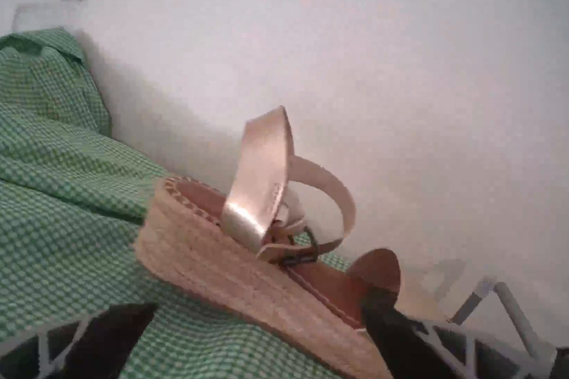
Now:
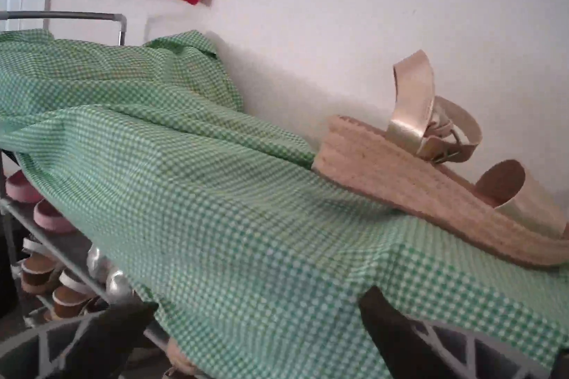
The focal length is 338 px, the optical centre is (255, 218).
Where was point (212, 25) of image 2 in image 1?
[83, 21]
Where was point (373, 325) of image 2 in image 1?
on the gripper
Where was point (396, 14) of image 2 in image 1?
[288, 40]
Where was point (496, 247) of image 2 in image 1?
[354, 373]
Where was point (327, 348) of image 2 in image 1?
out of view
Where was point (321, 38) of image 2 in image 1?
[201, 56]
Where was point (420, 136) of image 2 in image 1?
[261, 235]
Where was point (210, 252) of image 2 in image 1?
out of view
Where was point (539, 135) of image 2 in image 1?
[433, 198]
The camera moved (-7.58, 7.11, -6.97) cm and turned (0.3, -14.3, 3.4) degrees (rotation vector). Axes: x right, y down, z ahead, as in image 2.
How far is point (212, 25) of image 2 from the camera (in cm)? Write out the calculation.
Same point in image 1: (83, 21)
Lens distortion: too large to triangulate
Depth ≈ 59.9 cm
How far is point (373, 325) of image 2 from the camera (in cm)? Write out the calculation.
Same point in image 1: it moves with the camera, so can't triangulate
Depth ≈ 10.1 cm
